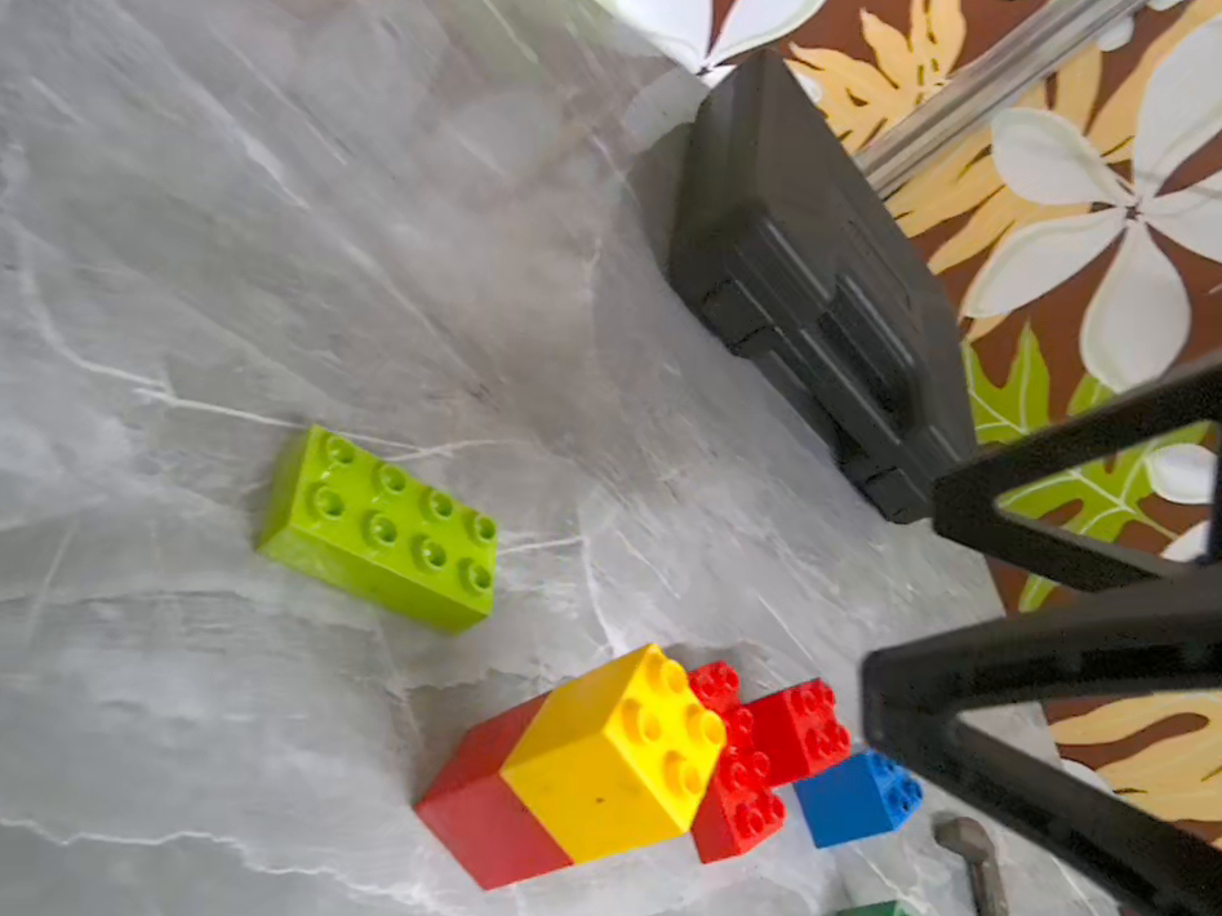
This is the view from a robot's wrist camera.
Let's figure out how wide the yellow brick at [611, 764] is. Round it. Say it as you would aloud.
Five centimetres.

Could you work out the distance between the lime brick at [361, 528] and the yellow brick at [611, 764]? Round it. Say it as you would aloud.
Nine centimetres.

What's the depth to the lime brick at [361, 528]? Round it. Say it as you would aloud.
Twenty-three centimetres.

